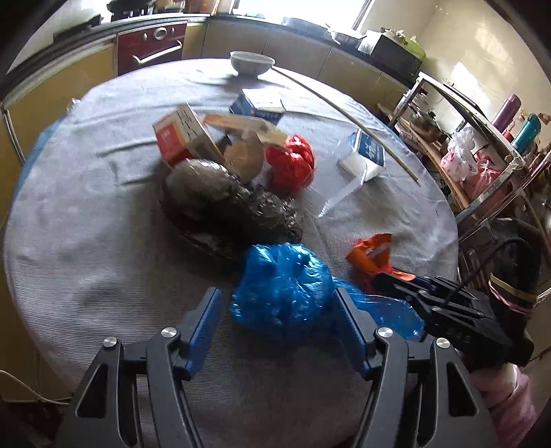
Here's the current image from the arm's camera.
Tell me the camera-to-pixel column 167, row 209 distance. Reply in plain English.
Pixel column 167, row 209 sits about 15.2 cm away.
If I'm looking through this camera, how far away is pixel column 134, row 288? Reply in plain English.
Estimated at 13.7 cm.
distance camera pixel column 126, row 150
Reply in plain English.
Approximately 20.2 cm.
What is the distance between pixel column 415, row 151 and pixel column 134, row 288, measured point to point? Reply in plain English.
~133.3 cm
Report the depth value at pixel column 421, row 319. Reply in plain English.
Maybe 11.6 cm.
